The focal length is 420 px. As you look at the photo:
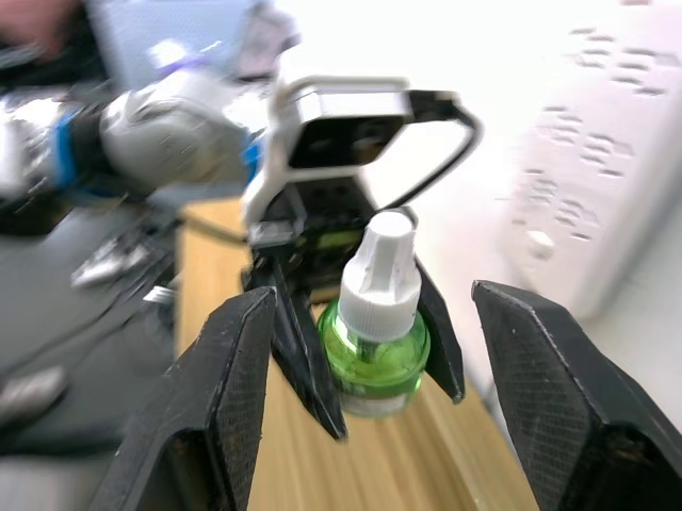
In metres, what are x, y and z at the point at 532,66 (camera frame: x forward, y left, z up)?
(0.250, -0.115, 0.113)

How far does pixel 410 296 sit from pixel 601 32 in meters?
0.18

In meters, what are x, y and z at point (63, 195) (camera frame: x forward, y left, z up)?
(0.264, 0.178, 0.037)

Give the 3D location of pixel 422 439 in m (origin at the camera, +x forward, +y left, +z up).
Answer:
(0.386, -0.075, -0.173)

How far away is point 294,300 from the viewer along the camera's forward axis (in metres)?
0.17

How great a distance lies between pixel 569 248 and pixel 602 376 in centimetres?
21.0

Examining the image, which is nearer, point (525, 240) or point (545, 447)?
point (545, 447)

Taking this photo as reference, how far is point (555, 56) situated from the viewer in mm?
232

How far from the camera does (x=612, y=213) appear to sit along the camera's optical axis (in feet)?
0.75

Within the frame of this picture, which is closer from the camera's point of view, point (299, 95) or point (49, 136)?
point (299, 95)

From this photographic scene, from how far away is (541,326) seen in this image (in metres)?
0.07

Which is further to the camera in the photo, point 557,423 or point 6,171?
point 6,171

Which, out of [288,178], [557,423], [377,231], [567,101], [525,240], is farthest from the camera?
[525,240]

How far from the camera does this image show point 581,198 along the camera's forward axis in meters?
0.23

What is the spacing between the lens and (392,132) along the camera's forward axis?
0.531 ft

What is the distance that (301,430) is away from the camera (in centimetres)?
38.8

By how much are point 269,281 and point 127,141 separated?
135mm

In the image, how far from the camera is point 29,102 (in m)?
0.27

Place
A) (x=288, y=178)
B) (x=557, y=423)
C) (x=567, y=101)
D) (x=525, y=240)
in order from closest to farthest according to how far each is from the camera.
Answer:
(x=557, y=423)
(x=288, y=178)
(x=567, y=101)
(x=525, y=240)

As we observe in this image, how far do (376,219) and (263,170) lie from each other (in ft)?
0.27

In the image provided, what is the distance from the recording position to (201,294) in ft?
1.77

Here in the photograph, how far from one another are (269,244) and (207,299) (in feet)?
1.27

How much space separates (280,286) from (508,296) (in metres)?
0.10
